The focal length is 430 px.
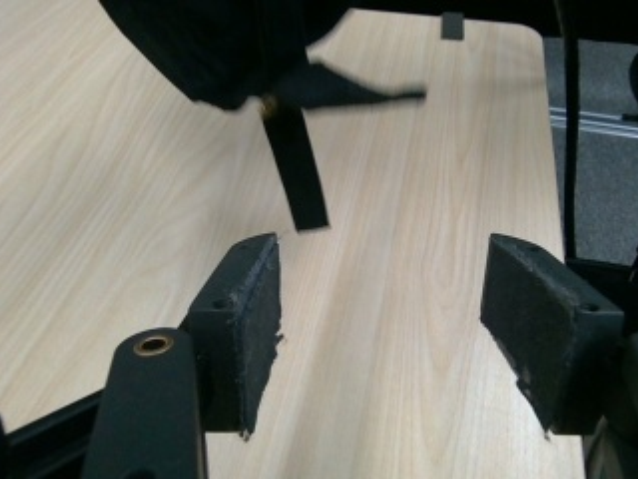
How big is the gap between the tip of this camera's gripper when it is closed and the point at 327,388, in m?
0.130

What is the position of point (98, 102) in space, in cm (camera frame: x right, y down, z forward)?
(-18.3, -11.4, 37.1)

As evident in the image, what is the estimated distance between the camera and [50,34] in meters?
0.439

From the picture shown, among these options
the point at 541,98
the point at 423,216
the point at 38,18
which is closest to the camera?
the point at 423,216

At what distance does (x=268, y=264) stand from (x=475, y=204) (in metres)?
0.227

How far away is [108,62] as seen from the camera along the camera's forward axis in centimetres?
40.6

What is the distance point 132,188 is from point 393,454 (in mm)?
242

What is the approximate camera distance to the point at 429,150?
317mm

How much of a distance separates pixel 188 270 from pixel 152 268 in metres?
0.023

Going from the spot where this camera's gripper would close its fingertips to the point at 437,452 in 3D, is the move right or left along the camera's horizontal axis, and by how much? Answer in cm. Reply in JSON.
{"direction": "right", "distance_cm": 4.0}

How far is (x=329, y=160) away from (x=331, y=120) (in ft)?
0.145

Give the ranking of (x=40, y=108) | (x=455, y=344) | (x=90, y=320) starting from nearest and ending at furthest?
(x=455, y=344) < (x=90, y=320) < (x=40, y=108)

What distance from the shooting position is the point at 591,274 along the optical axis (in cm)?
45.8

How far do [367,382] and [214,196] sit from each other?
16.3cm

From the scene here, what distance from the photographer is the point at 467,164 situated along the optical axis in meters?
0.307

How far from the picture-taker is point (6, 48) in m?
0.426

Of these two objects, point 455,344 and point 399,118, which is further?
point 399,118

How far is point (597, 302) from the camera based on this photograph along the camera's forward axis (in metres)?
0.069

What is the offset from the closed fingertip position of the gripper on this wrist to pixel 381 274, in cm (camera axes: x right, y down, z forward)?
(2.1, 1.3, 14.6)

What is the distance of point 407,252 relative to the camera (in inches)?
10.49

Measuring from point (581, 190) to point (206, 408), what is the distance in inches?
51.90

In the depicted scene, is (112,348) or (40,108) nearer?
(112,348)

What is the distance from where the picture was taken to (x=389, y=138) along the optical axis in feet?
1.072

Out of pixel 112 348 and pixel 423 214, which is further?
pixel 423 214

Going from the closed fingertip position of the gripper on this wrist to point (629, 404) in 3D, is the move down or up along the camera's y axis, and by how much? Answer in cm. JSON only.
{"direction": "down", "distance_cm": 1.8}

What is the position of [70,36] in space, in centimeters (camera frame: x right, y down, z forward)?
(-24.1, -19.8, 43.5)

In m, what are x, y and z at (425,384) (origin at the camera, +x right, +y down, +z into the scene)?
(0.055, 0.074, 0.219)
